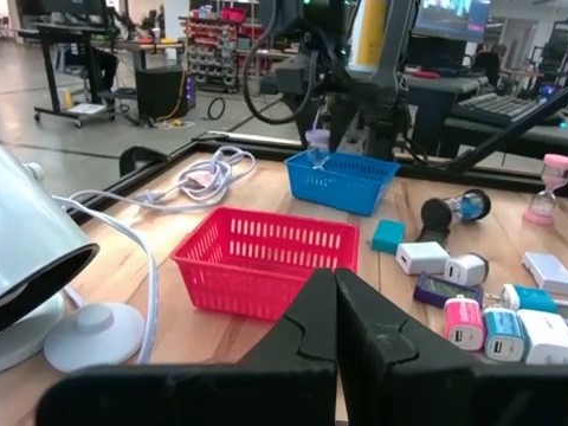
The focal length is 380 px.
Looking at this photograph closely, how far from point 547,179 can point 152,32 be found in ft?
15.193

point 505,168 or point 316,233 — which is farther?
point 505,168

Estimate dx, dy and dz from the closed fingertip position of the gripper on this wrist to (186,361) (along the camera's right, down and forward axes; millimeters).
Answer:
(-88, 91, 180)

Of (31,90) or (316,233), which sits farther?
(31,90)

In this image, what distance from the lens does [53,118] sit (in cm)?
406.8

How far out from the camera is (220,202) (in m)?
0.563

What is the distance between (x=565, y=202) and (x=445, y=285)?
0.444 m

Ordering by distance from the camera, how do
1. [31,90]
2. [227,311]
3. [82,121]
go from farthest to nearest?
[31,90]
[82,121]
[227,311]

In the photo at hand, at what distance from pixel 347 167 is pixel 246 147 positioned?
9.59 inches

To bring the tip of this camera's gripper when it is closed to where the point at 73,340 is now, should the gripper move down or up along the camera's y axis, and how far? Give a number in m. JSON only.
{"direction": "down", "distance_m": 0.073}

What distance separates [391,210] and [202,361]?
37.9cm

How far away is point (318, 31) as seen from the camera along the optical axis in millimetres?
474

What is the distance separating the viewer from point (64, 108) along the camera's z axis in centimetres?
394.6

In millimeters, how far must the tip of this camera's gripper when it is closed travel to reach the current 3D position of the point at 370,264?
333

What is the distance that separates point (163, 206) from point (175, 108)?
385.2 centimetres

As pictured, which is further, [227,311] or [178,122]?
[178,122]

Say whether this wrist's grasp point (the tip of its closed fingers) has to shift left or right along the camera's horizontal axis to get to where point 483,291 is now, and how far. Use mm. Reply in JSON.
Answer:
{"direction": "right", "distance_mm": 187}

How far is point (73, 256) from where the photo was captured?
0.909 feet

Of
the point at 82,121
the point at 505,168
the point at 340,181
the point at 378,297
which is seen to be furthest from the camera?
the point at 82,121

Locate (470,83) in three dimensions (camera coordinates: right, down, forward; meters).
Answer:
(0.545, -0.379, 1.094)

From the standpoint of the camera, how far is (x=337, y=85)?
1.660 feet

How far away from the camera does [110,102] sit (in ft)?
13.303

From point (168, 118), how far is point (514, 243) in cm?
403.2

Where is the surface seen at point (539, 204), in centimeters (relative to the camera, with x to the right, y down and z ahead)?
(39.4, -1.4, 57.1)

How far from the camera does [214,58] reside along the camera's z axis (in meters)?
4.762

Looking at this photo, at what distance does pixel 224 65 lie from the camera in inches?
189.45

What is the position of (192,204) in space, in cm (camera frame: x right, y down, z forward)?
(-13.0, -1.2, 55.1)
